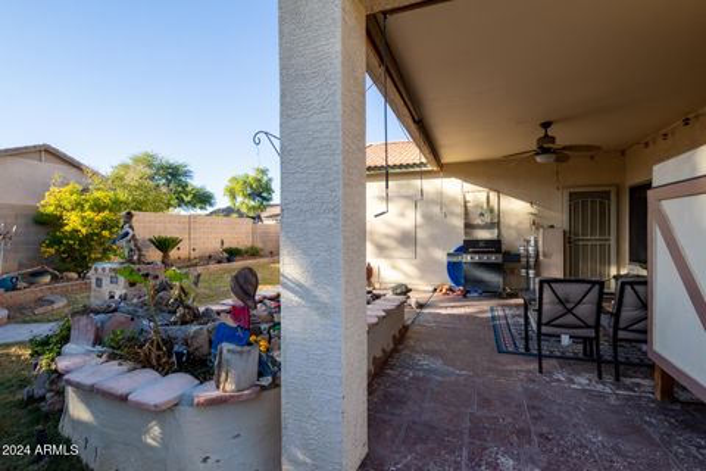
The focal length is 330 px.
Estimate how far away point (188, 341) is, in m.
2.37
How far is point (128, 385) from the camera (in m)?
1.86
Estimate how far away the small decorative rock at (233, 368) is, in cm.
176.0
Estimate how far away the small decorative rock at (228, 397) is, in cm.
170.8
